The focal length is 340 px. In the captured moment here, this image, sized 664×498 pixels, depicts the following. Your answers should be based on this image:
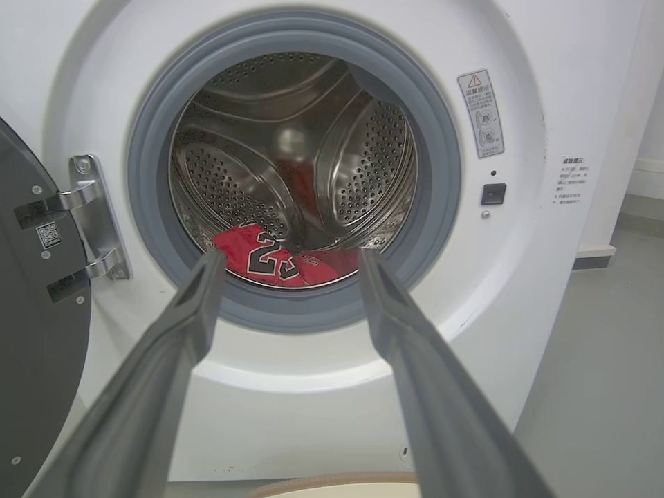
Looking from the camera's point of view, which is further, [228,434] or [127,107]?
[228,434]

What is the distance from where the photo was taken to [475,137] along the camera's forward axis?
0.337 meters

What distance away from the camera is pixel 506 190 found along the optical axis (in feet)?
1.195

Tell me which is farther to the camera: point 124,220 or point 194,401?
point 194,401

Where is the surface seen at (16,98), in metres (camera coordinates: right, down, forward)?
(-0.276, -0.133, 0.261)

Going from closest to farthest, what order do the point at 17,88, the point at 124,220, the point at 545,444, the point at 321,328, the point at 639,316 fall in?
the point at 17,88 < the point at 124,220 < the point at 321,328 < the point at 545,444 < the point at 639,316

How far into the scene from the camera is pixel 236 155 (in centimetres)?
68.9

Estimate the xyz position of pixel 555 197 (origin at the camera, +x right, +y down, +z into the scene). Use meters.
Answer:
(0.219, -0.051, 0.352)

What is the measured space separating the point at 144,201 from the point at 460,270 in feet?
1.165

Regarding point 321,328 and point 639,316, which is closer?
point 321,328

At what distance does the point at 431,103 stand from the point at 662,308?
1.060 meters

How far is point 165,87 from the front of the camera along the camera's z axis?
0.287 m

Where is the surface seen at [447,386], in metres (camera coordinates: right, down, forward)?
(0.021, 0.025, 0.065)

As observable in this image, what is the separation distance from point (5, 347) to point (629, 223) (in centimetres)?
186.3

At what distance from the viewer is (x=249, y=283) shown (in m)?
0.484

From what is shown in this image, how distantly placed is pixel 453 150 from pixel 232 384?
0.376m

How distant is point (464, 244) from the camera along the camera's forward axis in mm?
391

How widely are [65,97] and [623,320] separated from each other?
1.222 meters

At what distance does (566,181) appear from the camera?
0.345 metres

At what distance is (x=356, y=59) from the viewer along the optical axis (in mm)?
293

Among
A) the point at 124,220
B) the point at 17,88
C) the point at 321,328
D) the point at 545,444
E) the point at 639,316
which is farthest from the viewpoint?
the point at 639,316

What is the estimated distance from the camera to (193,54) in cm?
27.7

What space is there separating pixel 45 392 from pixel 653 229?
1.867 m
